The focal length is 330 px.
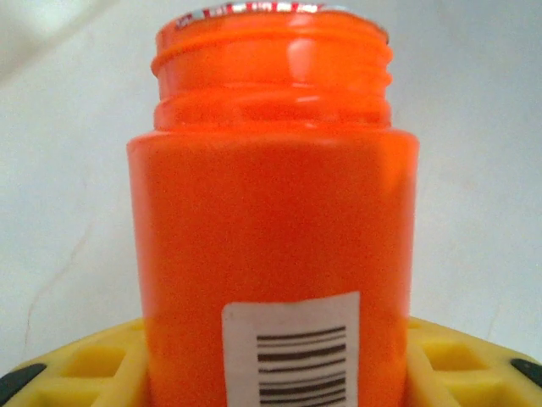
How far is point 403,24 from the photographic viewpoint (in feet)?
1.083

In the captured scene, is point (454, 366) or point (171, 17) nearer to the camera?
point (454, 366)

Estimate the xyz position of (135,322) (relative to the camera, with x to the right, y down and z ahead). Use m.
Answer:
(-0.033, 0.029, 0.079)

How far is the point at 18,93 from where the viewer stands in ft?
1.298

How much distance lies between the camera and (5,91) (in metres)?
0.403

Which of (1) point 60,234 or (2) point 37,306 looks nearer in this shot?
(2) point 37,306

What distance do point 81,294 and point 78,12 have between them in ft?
1.337

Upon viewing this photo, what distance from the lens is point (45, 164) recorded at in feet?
1.075

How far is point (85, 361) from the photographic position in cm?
6.7

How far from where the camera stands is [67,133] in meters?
0.344

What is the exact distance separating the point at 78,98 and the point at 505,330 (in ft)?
1.434

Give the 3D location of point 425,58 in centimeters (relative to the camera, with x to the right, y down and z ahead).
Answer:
(14.1, -13.2, 30.1)

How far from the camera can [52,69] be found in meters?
0.409

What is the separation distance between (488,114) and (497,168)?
0.170 ft

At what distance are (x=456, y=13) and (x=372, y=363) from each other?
37.7cm

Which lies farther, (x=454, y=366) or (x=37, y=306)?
(x=37, y=306)

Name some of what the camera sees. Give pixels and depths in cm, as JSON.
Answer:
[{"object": "orange bottle", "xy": [271, 212], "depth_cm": 5.1}, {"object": "barcode label", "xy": [292, 353], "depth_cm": 5.4}]

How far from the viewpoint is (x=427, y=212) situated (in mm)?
230
